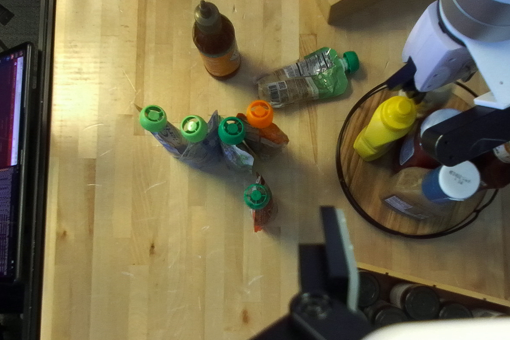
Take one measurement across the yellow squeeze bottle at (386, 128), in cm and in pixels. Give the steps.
True size ≈ 4.2 cm
Edges: (372, 114), (397, 139)
Size in pixels = sqrt((397 - 372)^2 + (139 - 114)^2) = 35 px
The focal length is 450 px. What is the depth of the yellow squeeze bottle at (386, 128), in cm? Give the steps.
Distance from the camera = focal length * true size / size in pixels = 450 * 4.2 / 35 = 54.0 cm
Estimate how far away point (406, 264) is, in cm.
67.7
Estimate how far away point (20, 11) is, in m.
1.56
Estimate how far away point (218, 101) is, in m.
0.69
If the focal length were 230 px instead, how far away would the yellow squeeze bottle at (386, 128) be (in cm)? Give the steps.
Distance from the camera = focal length * true size / size in pixels = 230 * 4.2 / 35 = 27.6 cm
